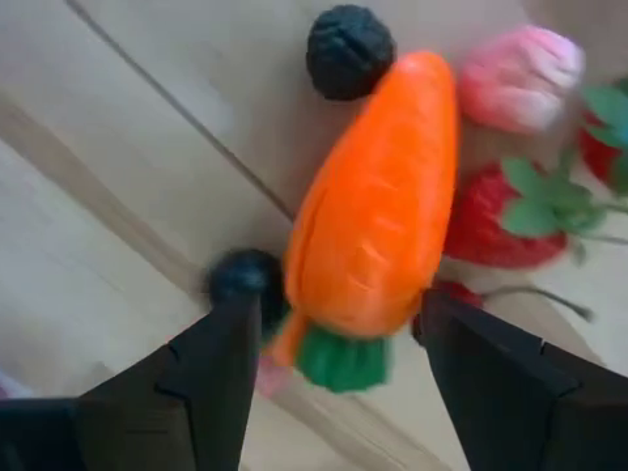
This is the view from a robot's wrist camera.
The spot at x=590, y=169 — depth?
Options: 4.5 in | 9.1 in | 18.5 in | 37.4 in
4.5 in

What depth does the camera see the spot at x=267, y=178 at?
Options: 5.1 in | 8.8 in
5.1 in

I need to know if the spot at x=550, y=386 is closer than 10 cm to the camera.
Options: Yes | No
Yes

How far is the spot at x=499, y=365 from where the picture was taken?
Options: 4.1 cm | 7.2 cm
7.2 cm

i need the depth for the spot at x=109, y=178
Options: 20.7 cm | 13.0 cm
13.0 cm

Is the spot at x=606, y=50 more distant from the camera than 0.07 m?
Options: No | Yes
Yes

